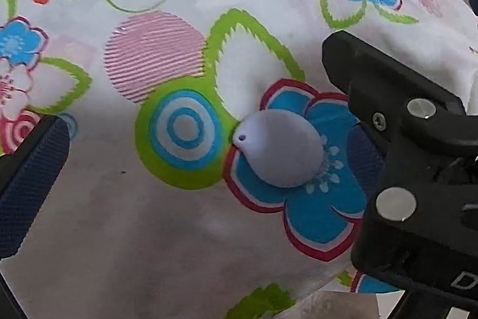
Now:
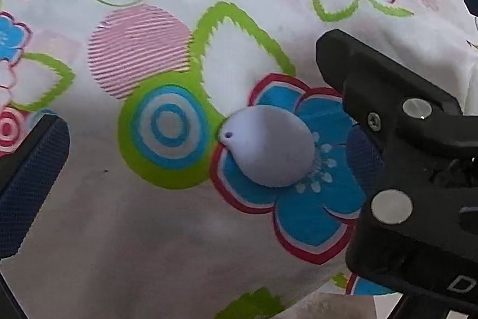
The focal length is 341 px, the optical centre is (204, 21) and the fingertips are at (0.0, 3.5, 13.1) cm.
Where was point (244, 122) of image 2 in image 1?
[256, 125]
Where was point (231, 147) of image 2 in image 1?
[244, 149]
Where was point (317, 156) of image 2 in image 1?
[325, 158]
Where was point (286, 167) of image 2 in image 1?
[295, 168]
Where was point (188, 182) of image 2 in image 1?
[202, 182]
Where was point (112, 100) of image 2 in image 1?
[129, 104]
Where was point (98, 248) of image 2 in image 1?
[116, 247]
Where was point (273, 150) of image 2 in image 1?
[284, 152]
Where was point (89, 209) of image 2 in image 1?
[106, 210]
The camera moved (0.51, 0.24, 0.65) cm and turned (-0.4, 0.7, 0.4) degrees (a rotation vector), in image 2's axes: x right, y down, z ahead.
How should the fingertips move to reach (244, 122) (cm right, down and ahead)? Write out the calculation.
Same point in image 1: (256, 125)
Lens distortion: small
Corrected for the turn = (256, 125) rotated by (0.4, -0.7, -0.4) degrees = (252, 122)
Disparity in x = 252 − 244 = 8 px, too small to triangulate
Depth by eye ≈ 15.1 cm
Right of the camera = (x − centre x) × depth / focal length = (244 − 204) × 15.1 / 341 = 1.8 cm
Down from the camera = (y − centre y) × depth / focal length = (122 − 21) × 15.1 / 341 = 4.5 cm
Offset = (right, down, depth) − fingertips = (1.8, 4.5, 15.1) − (0.0, 3.5, 13.1) = (1.8, 1.0, 2.0) cm
Between the fingers? no
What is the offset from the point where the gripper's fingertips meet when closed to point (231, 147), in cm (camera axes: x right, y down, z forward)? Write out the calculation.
Same point in image 1: (244, 149)
Lens distortion: small
Corrected for the turn = (244, 149) rotated by (0.4, -0.7, -0.4) degrees = (241, 146)
Disparity in x = 241 − 231 = 10 px
Pixels from centre = 241 − 204 = 37 px
Depth = (focal length × move right − pixels from centre × move ahead) / disparity = (341 × 0.51 − 37 × 0.65) / 10 = (173.91 − 24.05) / 10 = 149.86 / 10 = 15.0 cm
Right of the camera ≈ 1.2 cm
Down from the camera ≈ 5.8 cm
Offset = (right, down, depth) − fingertips = (1.2, 5.8, 15.0) − (0.0, 3.5, 13.1) = (1.2, 2.3, 1.9) cm
Between the fingers? no
